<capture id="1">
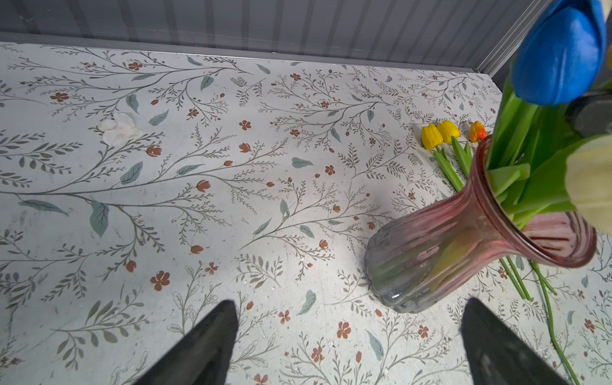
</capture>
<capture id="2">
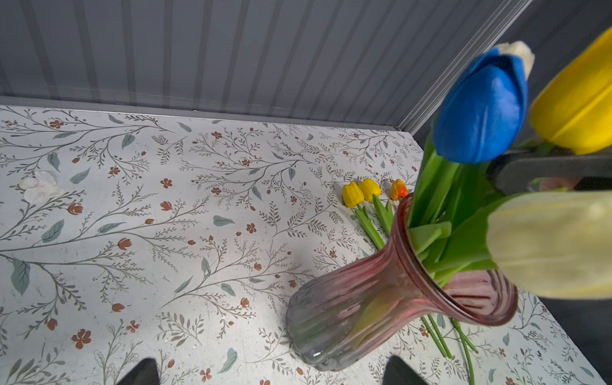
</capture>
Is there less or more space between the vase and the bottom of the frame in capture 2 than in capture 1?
Less
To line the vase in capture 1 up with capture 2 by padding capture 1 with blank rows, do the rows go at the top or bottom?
Top
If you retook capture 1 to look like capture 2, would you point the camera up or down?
Up
